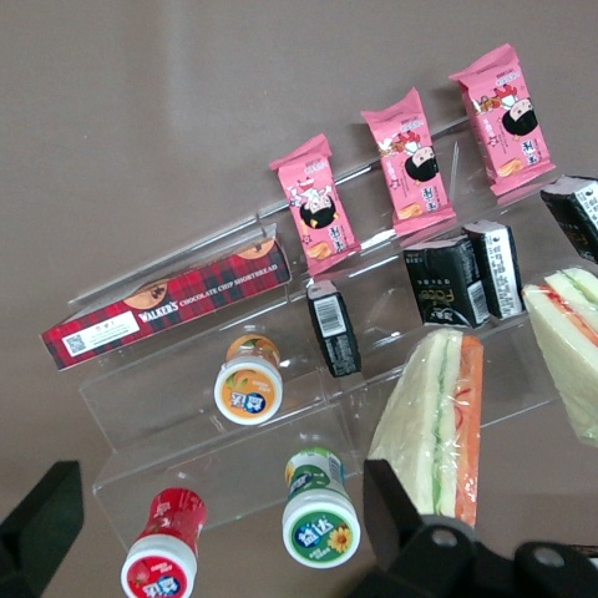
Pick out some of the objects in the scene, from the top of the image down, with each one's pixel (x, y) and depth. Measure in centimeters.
pink snack packet: [497, 102]; 42.9 cm
pink snack packet: [400, 131]; 43.9 cm
pink snack packet: [305, 175]; 45.2 cm
small black box: [493, 243]; 37.9 cm
small black box: [447, 288]; 39.5 cm
red plaid cookie box: [157, 307]; 44.1 cm
small black box: [330, 320]; 40.0 cm
orange labeled bottle: [248, 388]; 38.8 cm
wrapped sandwich: [427, 431]; 33.5 cm

